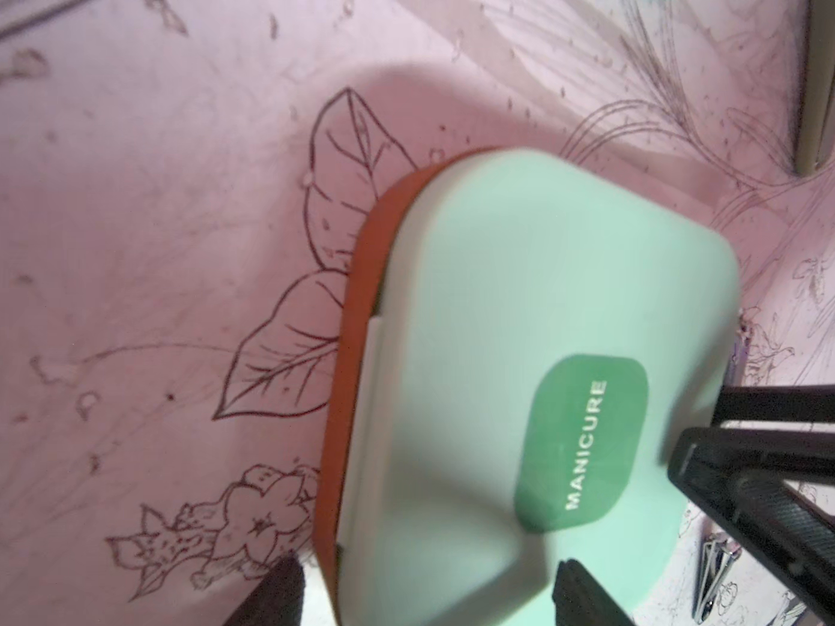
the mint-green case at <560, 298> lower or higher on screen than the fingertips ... higher
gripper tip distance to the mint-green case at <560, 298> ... 68 millimeters
